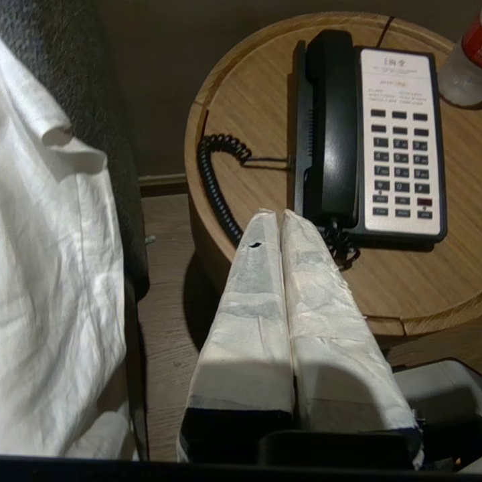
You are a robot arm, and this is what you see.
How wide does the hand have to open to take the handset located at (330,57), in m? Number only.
0.04
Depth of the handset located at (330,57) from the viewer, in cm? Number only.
43
